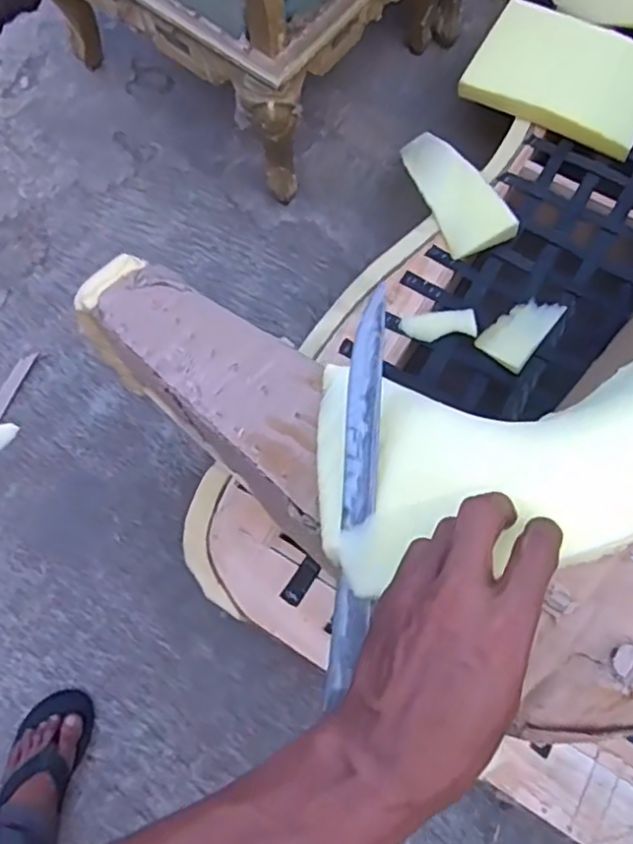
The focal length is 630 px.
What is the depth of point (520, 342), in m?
1.047
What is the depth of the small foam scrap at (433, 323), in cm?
106.6
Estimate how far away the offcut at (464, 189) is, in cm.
118.6
